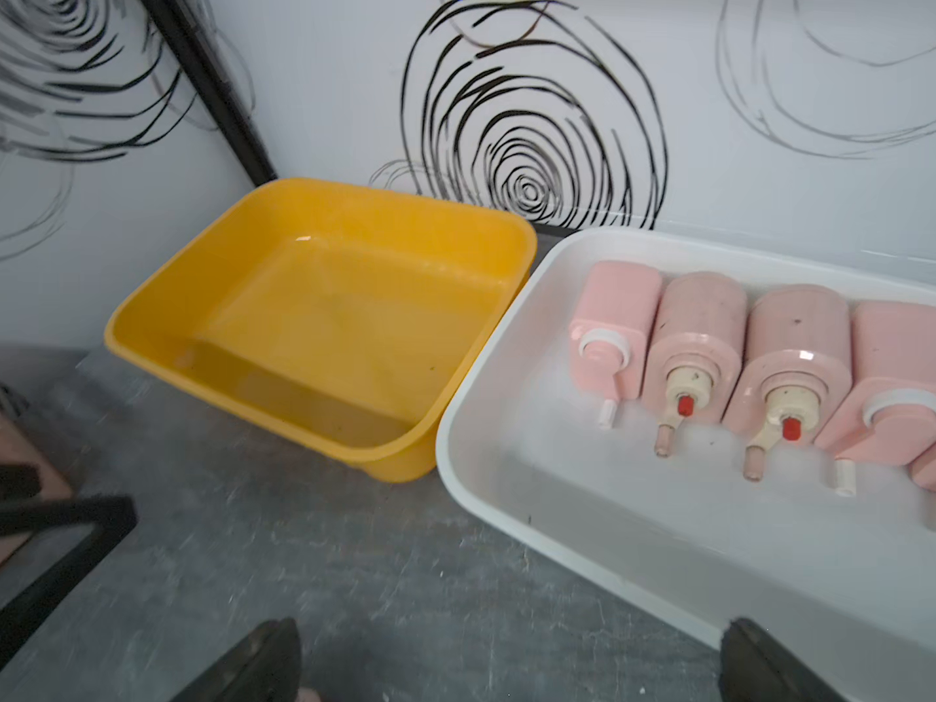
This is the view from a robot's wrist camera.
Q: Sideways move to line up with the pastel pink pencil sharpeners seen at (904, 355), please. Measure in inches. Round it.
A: Right: 8 inches
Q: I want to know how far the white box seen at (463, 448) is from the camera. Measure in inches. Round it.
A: 11 inches
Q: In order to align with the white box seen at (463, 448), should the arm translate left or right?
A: Left
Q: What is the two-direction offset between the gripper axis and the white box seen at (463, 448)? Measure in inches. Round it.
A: Left: 1 inch, down: 3 inches
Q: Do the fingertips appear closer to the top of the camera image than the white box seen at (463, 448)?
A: No
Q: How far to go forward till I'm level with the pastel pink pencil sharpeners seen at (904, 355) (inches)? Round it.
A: 6 inches
